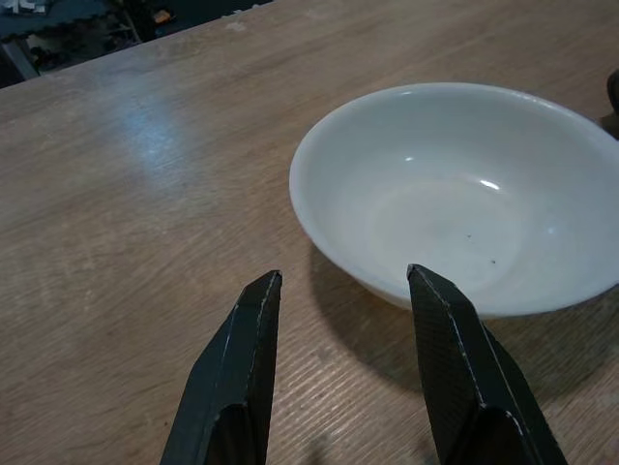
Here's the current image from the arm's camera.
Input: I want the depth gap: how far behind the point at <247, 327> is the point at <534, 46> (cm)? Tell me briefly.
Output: The gap is 25.4 cm.
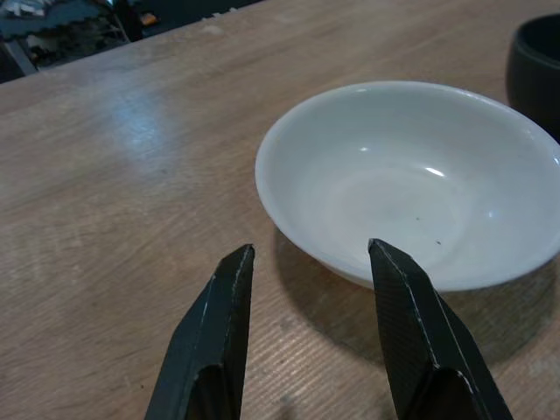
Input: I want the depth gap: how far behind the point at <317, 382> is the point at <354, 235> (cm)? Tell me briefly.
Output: The gap is 4.0 cm.
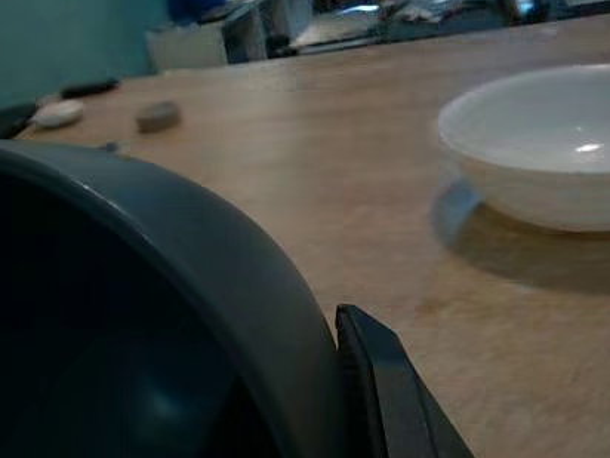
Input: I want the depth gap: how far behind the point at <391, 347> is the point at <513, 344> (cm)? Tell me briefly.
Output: The gap is 14.9 cm.
